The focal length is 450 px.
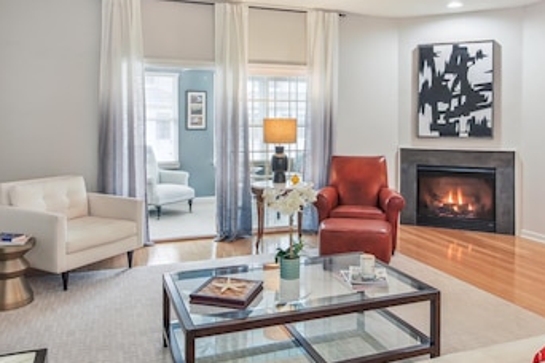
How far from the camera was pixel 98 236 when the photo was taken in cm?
371

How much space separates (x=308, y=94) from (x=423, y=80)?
1501 mm

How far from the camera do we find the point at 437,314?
7.94 ft

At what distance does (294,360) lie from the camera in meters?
2.42

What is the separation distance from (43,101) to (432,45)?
4.49 metres

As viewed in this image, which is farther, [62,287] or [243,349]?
[62,287]

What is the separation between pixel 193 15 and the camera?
488cm

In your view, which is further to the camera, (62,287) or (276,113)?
(276,113)

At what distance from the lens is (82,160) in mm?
4716

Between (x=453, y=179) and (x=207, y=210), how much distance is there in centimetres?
338

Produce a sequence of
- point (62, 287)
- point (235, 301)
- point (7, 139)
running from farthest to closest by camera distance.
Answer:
point (7, 139) → point (62, 287) → point (235, 301)

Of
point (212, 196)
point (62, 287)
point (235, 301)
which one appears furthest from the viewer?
point (212, 196)

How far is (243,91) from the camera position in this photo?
16.4ft

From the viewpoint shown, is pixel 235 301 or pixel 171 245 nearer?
pixel 235 301

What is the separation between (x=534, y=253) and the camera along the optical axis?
15.3 ft

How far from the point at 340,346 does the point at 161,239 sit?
303cm

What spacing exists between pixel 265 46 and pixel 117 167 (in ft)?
7.01

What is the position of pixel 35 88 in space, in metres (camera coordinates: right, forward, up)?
(-2.36, 4.47, 0.94)

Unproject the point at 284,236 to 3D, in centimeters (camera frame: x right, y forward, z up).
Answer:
(14, 540, -61)

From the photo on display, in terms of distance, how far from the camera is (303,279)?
9.22ft

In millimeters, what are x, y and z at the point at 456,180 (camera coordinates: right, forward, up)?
(2286, 5681, 35)

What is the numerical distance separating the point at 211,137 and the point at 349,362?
543cm

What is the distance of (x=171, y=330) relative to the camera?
2.69 meters
